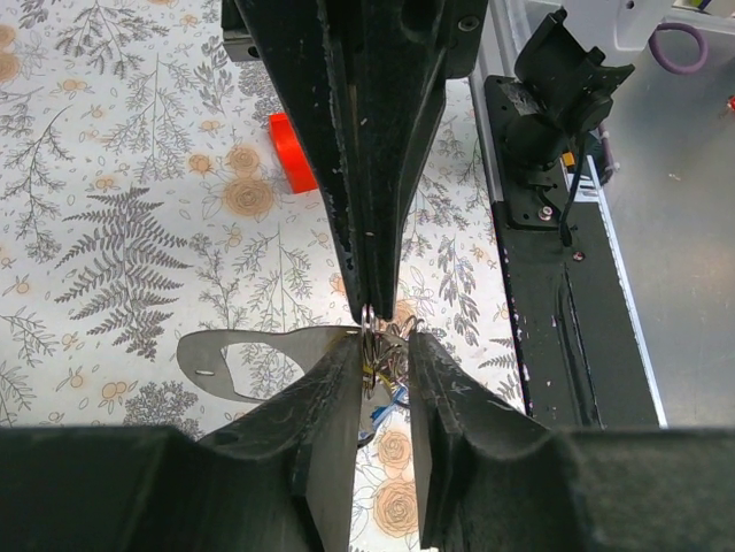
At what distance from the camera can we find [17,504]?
0.031m

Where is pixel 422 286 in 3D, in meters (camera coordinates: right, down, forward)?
(0.050, 0.010, 0.442)

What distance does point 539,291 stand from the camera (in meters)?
0.458

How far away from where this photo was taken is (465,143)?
52.3 cm

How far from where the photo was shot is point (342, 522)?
10.2 cm

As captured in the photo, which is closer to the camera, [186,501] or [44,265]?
[186,501]

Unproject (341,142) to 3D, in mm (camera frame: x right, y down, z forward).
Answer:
(-6, -30, 113)

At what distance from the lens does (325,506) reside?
0.256 ft

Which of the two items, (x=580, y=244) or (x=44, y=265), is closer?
(x=44, y=265)

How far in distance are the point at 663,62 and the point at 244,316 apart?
625 millimetres

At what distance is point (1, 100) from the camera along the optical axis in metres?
0.455

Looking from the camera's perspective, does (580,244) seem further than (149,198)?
Yes

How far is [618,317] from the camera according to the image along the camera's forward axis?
457mm

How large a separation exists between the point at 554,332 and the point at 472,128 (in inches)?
9.37

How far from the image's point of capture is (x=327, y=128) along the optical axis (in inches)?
4.40

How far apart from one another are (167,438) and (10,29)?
2.023 ft

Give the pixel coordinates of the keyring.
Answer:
[198,359]

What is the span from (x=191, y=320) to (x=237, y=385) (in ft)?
0.213
